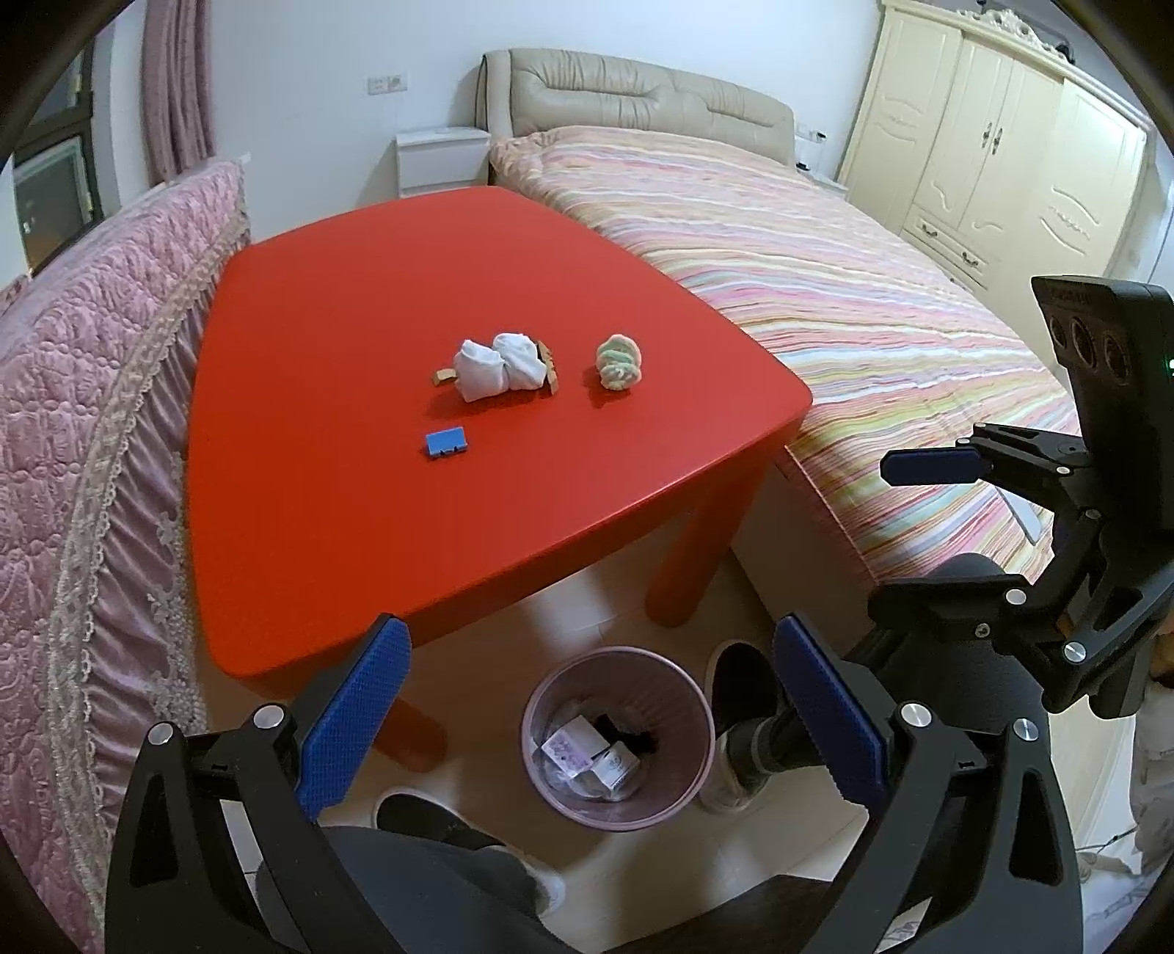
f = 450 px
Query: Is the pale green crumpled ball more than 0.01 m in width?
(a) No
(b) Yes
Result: (b) Yes
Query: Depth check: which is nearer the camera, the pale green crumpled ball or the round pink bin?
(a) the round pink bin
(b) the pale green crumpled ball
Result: (b) the pale green crumpled ball
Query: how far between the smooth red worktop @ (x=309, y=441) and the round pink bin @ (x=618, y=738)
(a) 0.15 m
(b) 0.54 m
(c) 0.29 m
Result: (b) 0.54 m
